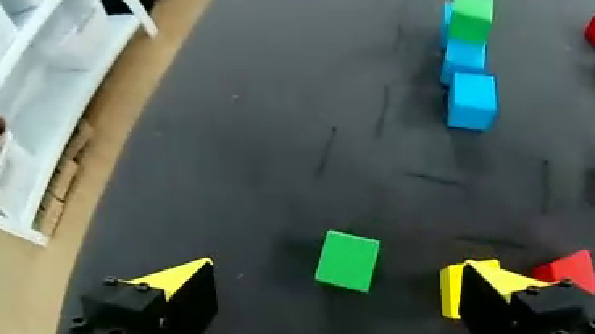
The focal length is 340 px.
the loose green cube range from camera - 178 mm
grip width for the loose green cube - 31 mm
